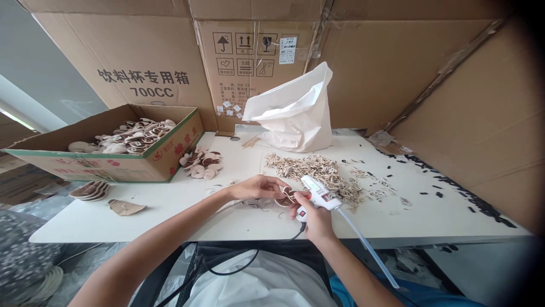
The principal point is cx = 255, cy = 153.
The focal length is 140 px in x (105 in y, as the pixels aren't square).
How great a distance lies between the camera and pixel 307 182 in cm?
34.8

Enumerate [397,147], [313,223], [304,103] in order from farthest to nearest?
[397,147] → [304,103] → [313,223]

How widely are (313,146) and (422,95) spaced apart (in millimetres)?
497

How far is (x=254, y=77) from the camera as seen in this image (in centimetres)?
50.9

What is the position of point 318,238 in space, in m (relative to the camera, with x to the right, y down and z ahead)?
(0.131, 0.234, 0.281)

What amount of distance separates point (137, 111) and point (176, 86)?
0.784 ft

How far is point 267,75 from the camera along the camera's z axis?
50.2 centimetres

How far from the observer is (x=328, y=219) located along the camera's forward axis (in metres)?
0.297

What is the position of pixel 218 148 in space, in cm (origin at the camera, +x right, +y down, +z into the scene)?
(-16.4, -2.8, 59.8)

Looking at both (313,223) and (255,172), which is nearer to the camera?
(313,223)

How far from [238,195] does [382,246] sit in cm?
115.4

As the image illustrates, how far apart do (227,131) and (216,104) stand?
0.176 metres

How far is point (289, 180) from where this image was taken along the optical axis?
0.462m

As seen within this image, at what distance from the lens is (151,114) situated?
0.618 meters

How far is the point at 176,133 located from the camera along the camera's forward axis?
0.440 meters

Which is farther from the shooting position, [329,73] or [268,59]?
[268,59]

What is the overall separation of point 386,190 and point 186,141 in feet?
2.416

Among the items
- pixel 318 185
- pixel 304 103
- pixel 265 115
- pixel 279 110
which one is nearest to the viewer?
pixel 318 185

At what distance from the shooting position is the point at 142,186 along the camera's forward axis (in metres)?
0.425

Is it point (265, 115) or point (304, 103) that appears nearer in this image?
point (304, 103)

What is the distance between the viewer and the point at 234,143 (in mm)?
642

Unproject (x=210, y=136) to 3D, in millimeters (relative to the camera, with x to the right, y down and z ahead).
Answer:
(-228, -117, 685)

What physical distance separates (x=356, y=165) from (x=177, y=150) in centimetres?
68.5
